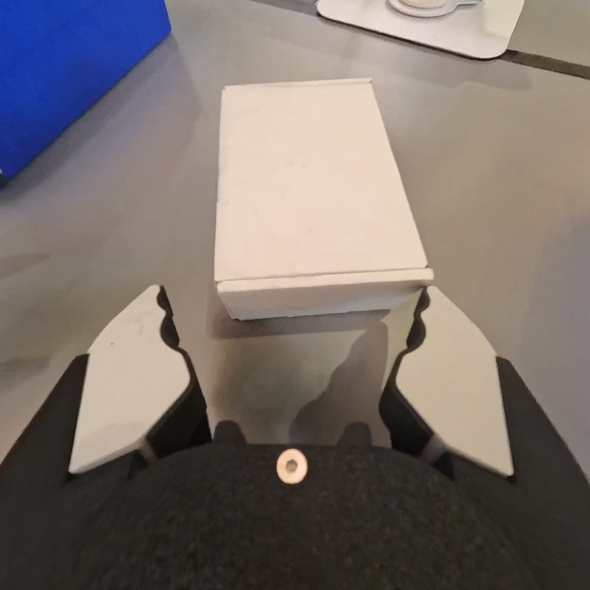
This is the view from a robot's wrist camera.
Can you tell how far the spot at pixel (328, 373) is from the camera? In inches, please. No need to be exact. 6 inches.
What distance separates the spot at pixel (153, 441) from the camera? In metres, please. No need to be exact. Depth: 0.06 metres.
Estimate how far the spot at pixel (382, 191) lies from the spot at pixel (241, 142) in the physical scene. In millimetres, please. My estimate is 90 millimetres.
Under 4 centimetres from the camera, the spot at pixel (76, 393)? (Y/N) N
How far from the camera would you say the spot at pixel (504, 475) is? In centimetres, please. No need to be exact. Maybe 5 centimetres.
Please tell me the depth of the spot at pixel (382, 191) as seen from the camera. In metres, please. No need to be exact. 0.14 metres from the camera.
